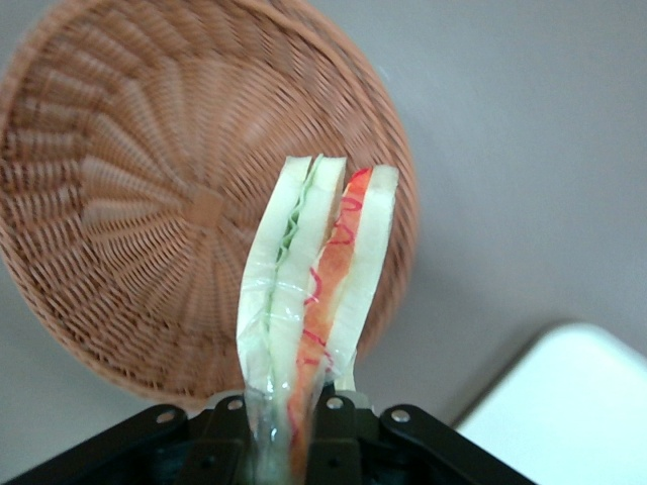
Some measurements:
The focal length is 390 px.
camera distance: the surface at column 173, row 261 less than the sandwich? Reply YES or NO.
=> NO
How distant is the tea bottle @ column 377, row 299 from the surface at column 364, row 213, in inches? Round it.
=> not in view
